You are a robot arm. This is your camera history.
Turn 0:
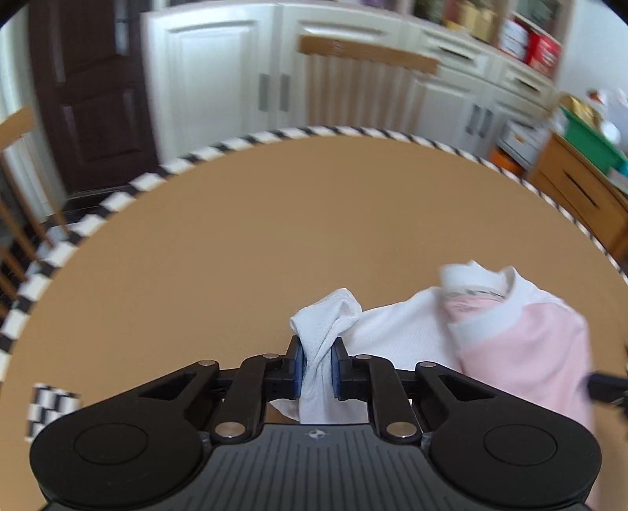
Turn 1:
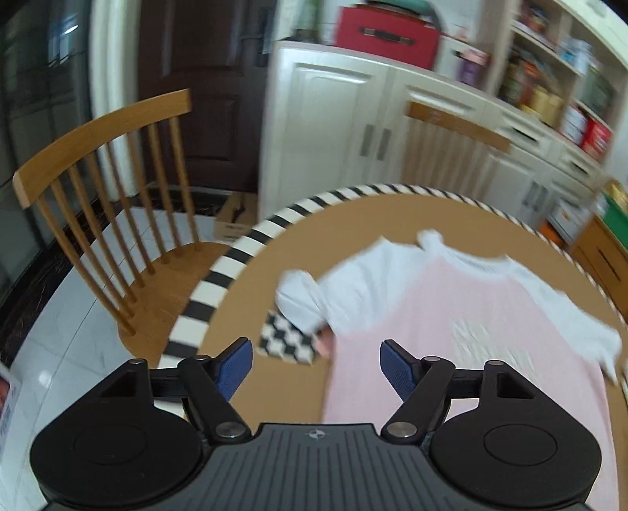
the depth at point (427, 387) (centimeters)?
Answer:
7.9 cm
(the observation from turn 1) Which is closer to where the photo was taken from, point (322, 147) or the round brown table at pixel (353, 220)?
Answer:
The round brown table at pixel (353, 220)
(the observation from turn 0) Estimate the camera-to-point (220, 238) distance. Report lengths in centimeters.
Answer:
24.8 cm
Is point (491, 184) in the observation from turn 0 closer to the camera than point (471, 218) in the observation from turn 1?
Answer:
Yes
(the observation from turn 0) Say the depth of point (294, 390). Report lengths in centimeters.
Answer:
9.8 cm
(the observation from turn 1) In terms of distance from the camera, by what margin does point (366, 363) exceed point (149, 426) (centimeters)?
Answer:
19.7 cm
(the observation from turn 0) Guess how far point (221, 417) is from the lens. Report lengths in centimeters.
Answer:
6.4 cm
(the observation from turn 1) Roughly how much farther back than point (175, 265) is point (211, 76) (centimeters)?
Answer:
51.9 cm
